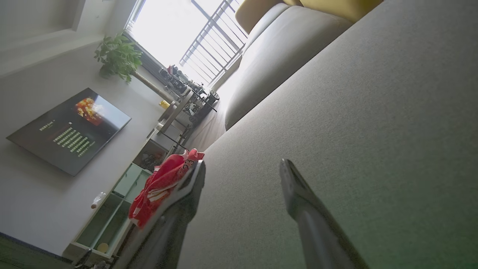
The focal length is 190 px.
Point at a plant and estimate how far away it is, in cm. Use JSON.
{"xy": [117, 56], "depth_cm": 299.6}
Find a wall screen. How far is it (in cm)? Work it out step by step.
Location: (70, 129)
Edge pixels: (50, 109), (96, 155)
Apparent size = sqrt((96 - 50)**2 + (155 - 109)**2) = 65 px
Real size ~ 76.0 cm
Distance = focal length * real size / apparent size = 190 * 76.0 / 65 = 222.2 cm
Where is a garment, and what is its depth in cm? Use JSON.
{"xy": [160, 185], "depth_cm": 51.2}
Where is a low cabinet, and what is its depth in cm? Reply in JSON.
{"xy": [111, 212], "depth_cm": 191.8}
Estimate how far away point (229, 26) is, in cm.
335.1
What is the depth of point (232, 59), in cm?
366.4
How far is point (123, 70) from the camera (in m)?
3.093
